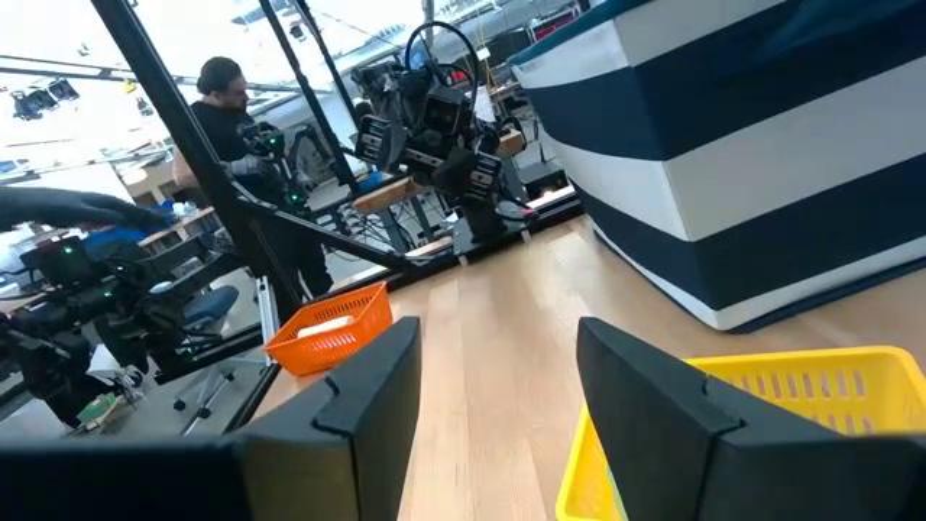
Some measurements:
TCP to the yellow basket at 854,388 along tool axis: 9.9cm.
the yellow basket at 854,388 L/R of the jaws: Right.
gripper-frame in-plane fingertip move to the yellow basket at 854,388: 18.5cm to the right and 8.7cm down.
